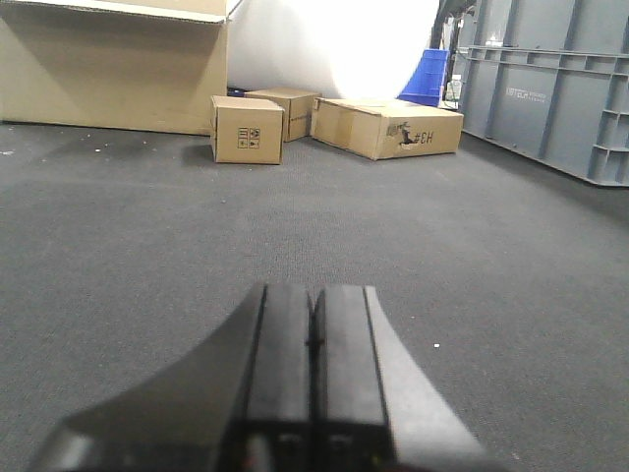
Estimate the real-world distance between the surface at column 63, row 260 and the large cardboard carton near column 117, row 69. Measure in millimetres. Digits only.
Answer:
602
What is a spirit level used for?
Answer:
It is used to check whether a surface is perfectly horizontal or vertical.
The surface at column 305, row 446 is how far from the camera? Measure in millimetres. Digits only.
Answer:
73
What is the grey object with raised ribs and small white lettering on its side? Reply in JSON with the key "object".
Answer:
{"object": "plastic crate"}
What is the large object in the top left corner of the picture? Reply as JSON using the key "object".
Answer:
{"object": "cardboard box"}
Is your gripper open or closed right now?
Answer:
It looks closed.
